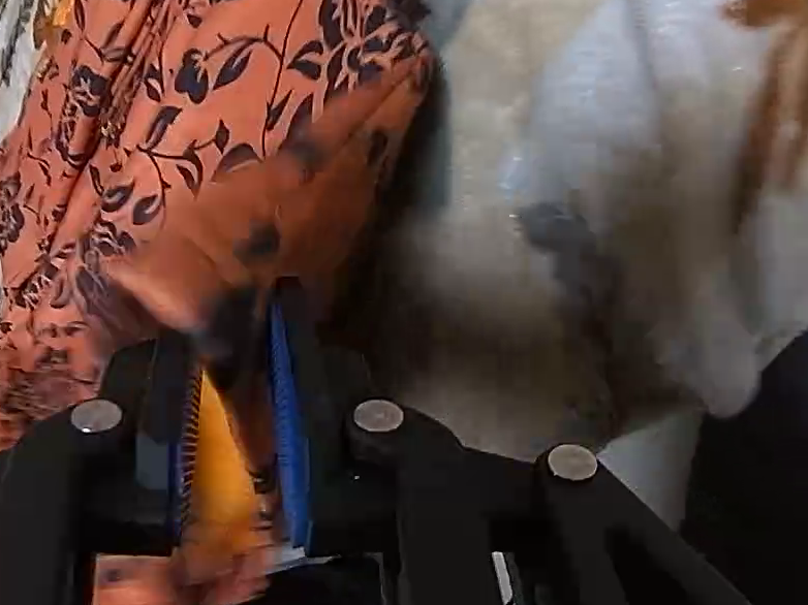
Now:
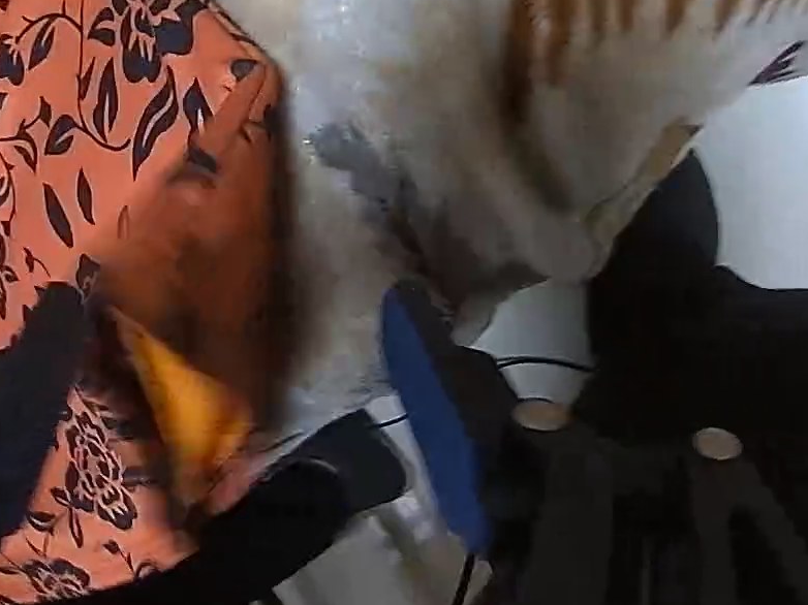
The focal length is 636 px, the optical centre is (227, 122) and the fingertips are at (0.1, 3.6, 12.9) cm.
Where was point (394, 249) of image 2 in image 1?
[581, 345]
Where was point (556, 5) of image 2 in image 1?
[802, 107]
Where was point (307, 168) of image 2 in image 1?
[508, 244]
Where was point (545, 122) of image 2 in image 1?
[764, 231]
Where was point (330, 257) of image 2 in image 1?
[506, 340]
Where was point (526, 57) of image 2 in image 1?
[762, 159]
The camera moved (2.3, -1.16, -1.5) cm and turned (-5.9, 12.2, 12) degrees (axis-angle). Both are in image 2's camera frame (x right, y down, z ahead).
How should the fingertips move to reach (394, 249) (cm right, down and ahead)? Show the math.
In image 1: (581, 345)
Lens distortion: too large to triangulate
Estimated depth: about 18.6 cm
Right of the camera: about 5.1 cm
Down from the camera: about 3.9 cm
From the fingertips = (right, down, depth) - fingertips = (5.1, 3.9, 18.6) - (0.1, 3.6, 12.9) = (5.0, 0.3, 5.7) cm
Would closing now pinch that exact spot? no
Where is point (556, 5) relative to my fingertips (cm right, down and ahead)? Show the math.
In image 1: (802, 107)
Lens distortion: too large to triangulate
Estimated depth: about 14.3 cm
Right of the camera: about 8.3 cm
Down from the camera: about -3.0 cm
From the fingertips = (right, down, depth) - fingertips = (8.3, -3.0, 14.3) - (0.1, 3.6, 12.9) = (8.2, -6.6, 1.4) cm
Would closing now pinch that exact spot? no
